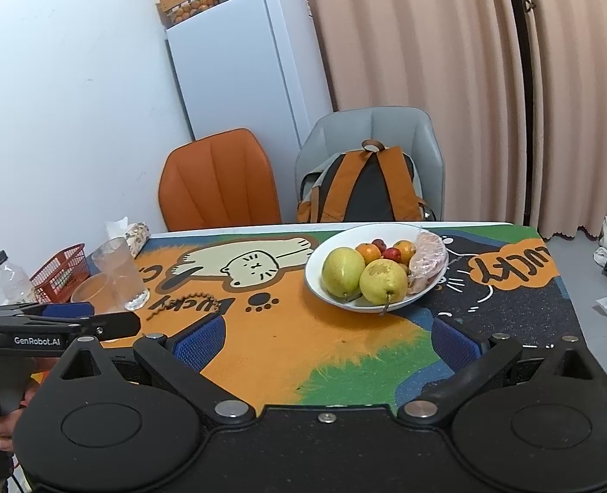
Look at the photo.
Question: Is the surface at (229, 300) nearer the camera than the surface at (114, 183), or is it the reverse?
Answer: The surface at (229, 300)

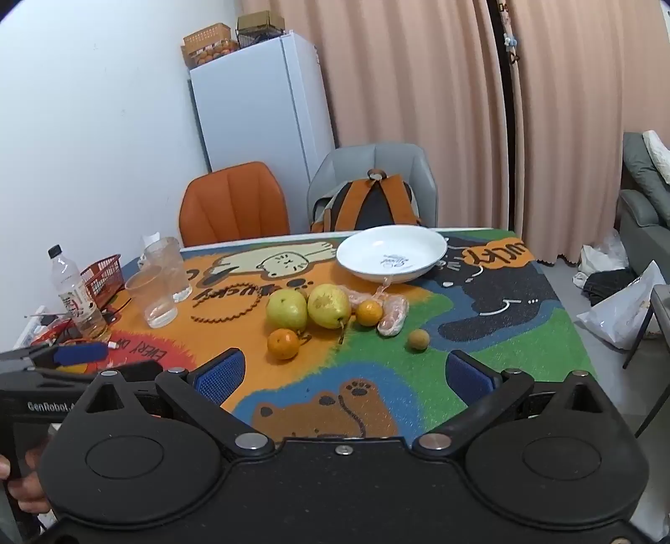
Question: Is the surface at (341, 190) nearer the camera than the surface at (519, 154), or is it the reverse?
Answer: The surface at (341, 190)

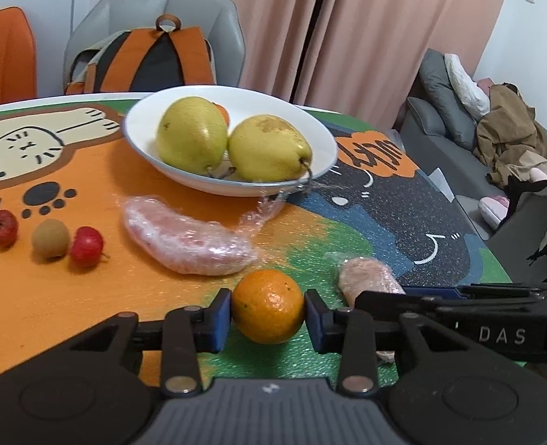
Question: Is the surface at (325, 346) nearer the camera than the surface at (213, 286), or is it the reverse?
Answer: The surface at (325, 346)

